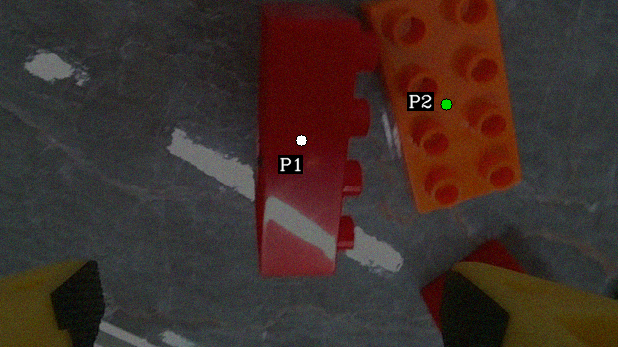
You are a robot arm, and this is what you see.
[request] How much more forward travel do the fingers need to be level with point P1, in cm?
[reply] Looks like 2.1 cm.
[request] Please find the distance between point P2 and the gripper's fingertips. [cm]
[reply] My estimate: 6.9 cm.
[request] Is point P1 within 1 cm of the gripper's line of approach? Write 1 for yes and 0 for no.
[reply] 0
